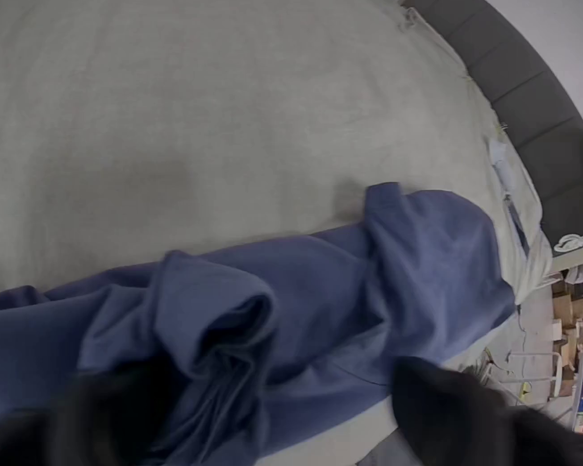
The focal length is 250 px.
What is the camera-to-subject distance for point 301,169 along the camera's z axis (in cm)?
19.1

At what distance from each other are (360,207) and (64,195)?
0.710ft

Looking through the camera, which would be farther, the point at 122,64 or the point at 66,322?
the point at 122,64

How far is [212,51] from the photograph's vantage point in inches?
7.42

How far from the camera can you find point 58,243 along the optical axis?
0.333 feet

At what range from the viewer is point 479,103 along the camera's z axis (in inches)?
20.44

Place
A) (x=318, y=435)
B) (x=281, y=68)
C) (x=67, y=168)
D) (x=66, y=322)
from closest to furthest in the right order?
1. (x=66, y=322)
2. (x=67, y=168)
3. (x=318, y=435)
4. (x=281, y=68)

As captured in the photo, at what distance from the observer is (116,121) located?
0.135m

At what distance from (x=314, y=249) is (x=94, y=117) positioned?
175 millimetres

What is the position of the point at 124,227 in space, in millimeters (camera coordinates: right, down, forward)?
(-95, -4, 123)

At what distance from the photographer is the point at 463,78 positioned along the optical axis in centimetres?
55.8

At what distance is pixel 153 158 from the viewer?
141mm

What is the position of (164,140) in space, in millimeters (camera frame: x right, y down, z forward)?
(-84, -63, 148)

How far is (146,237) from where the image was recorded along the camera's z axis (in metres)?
0.128

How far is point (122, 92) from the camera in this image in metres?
0.141

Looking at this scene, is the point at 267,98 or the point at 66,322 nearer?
the point at 66,322

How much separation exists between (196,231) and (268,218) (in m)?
0.049

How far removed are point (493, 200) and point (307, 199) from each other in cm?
43.3

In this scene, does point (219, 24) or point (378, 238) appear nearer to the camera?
point (378, 238)

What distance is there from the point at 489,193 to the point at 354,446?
1.551ft

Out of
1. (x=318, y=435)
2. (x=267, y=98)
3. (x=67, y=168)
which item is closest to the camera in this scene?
(x=67, y=168)

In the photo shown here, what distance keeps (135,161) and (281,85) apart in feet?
0.484

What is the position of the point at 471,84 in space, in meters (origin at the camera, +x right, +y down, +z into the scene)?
(0.544, -0.449, 0.552)
